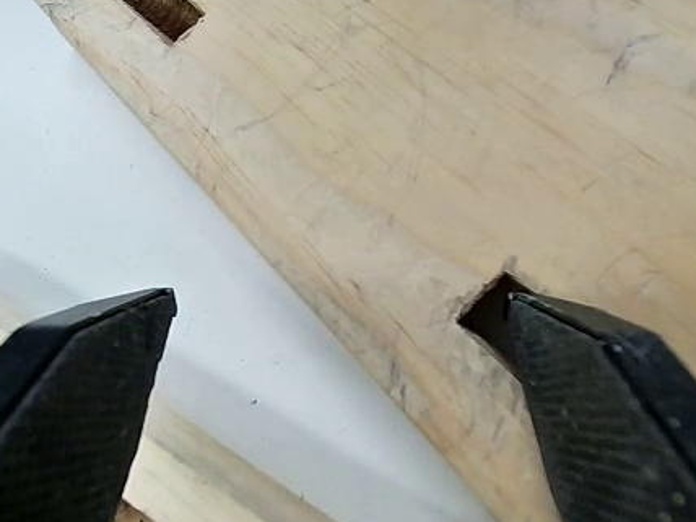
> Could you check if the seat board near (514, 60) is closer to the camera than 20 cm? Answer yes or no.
Yes.
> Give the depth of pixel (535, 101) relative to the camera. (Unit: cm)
~10.4 cm.
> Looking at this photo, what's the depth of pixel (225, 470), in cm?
~11.0 cm.
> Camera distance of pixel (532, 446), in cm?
~8.5 cm.
